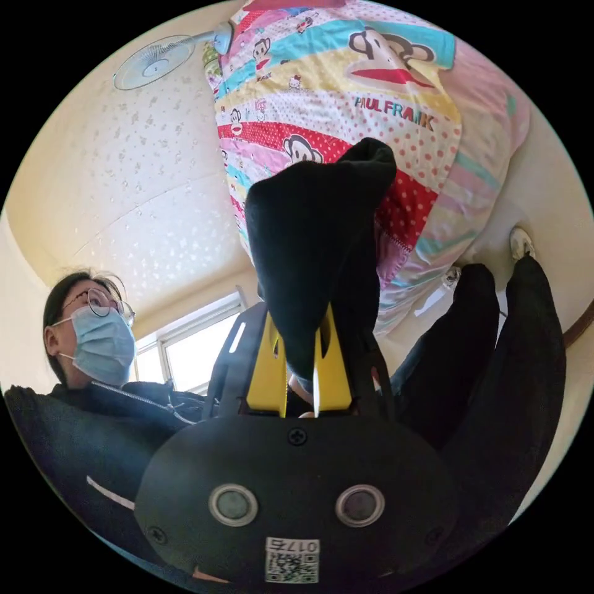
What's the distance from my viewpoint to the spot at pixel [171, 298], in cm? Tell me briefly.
The depth of the spot at pixel [171, 298] is 191.8 centimetres.
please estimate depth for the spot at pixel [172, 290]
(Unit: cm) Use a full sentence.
Along the camera's viewing axis, the spot at pixel [172, 290] is 183.9 centimetres out.
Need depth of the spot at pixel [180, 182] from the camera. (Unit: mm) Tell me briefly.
The depth of the spot at pixel [180, 182] is 1039 millimetres.
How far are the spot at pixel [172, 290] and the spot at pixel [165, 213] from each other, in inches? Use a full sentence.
The real-world distance between the spot at pixel [172, 290] and the spot at pixel [165, 213] is approximately 39.4 inches.
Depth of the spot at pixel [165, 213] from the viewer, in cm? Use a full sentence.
The camera is separated from the spot at pixel [165, 213] by 115.8 centimetres.
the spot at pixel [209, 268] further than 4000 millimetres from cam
no
